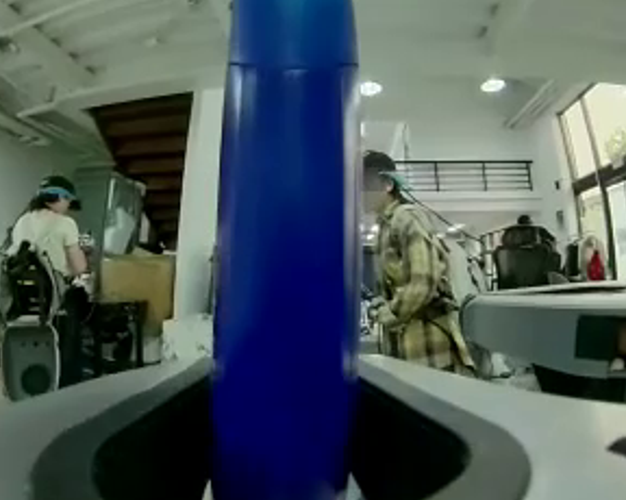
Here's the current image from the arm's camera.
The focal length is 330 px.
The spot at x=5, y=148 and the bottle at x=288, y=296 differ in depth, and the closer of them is the bottle at x=288, y=296.
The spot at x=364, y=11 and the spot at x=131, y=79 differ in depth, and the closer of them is the spot at x=364, y=11.
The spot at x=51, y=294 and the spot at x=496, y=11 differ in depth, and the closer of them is the spot at x=51, y=294.
